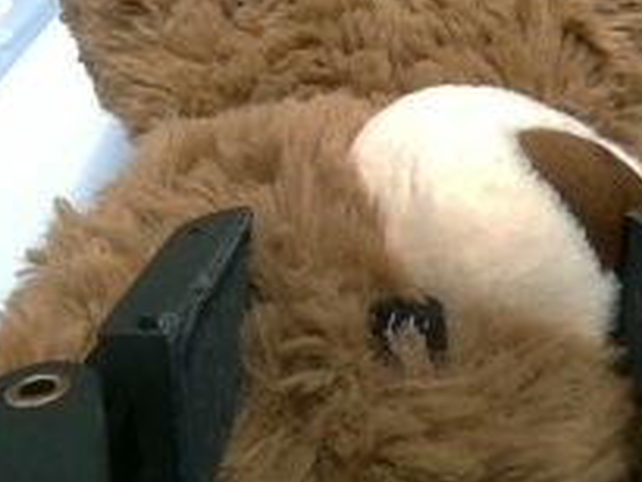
[INFO] depth of pixel (596, 414): 9.3 cm
[INFO] direct distance the teddy bear near (449, 39)–pixel (546, 471): 11.2 cm
[INFO] pixel (89, 92) distance from pixel (421, 20): 17.5 cm
[INFO] the teddy bear near (449, 39) camera distance: 16.6 cm
[INFO] pixel (89, 92) or pixel (546, 471) in front: pixel (546, 471)
[INFO] 3D dist pixel (424, 233) to pixel (596, 414): 3.5 cm
